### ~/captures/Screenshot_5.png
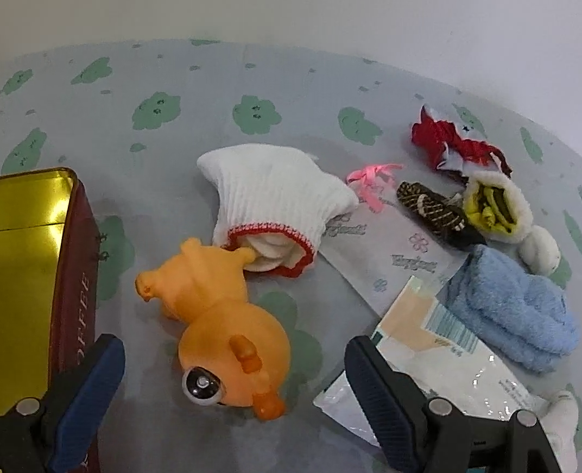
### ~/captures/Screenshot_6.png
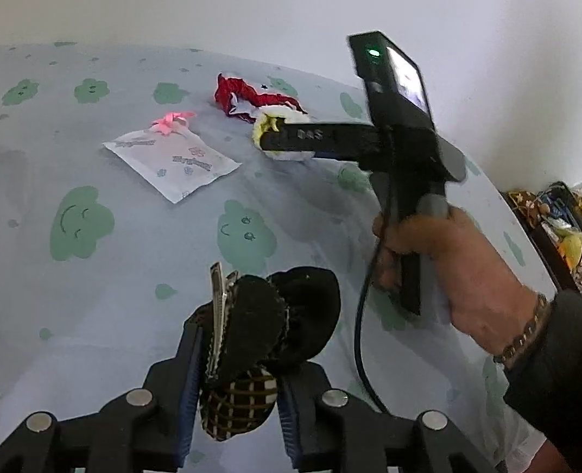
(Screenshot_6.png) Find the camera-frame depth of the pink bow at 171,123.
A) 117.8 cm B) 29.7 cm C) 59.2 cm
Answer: B
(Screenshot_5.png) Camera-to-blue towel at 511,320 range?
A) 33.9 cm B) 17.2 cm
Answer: B
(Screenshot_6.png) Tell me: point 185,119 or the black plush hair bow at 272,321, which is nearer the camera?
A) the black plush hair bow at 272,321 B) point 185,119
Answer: A
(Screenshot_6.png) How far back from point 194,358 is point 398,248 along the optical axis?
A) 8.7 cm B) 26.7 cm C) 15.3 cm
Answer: C
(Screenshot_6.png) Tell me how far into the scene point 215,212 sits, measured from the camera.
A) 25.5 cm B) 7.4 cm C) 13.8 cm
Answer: A
